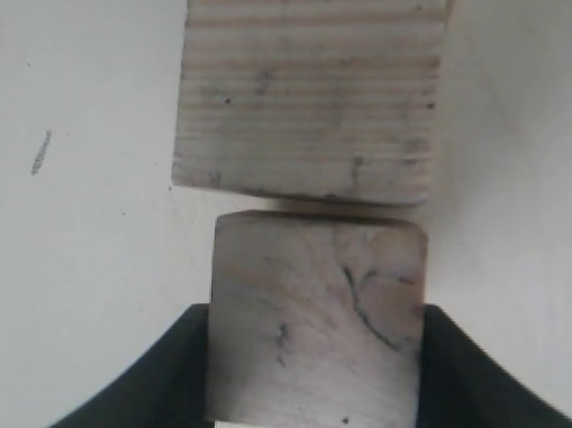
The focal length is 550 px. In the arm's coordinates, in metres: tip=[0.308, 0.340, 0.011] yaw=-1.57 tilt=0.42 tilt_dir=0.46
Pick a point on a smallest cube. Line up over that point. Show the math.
Smallest cube: pixel (315, 316)
Going straight down, the gripper lands at: (308, 338)
Error right in the picture ~ 0.005 m
Error up in the picture ~ 0.010 m
Picture right, in the arm's axes = (cos(yaw), sin(yaw)) = (cos(-1.57), sin(-1.57)) = (0.001, -1.000)
Picture up, in the arm's axes = (-sin(yaw), cos(yaw)) = (1.000, 0.001)
Move = error right * picture right + error up * picture up = 0.005 * (0.001, -1.000) + 0.010 * (1.000, 0.001) = (0.010, -0.005) m
Goal = tip + move = (0.308, 0.340) + (0.010, -0.005) = (0.318, 0.335) m
Length of the move = sqrt(0.010**2 + (-0.005)**2) = 0.011 m
Lined up already (within 0.02 m)? 0.011 < 0.02, so yes
